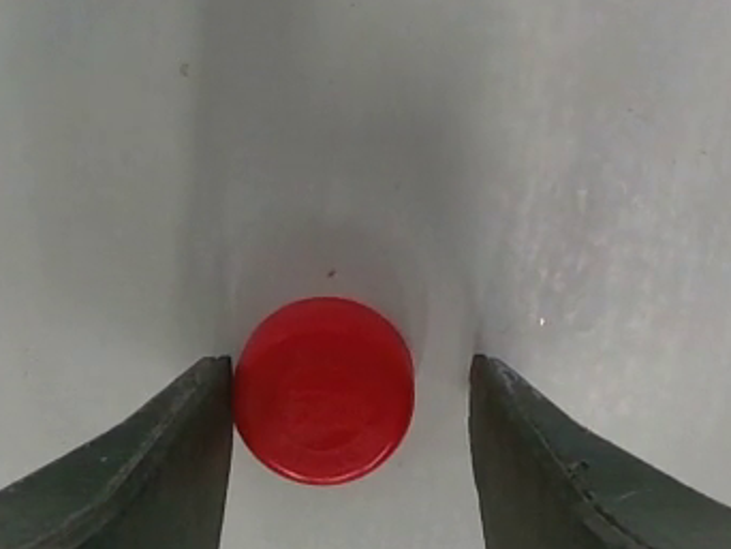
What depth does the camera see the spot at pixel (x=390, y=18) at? It's 14 cm away.
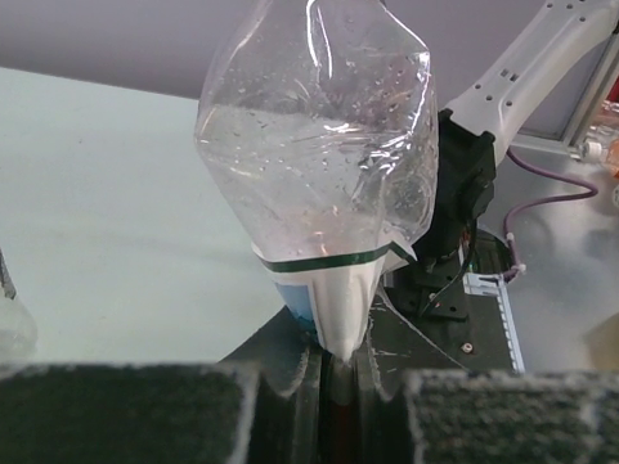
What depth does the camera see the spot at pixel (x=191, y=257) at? It's 50 cm away.
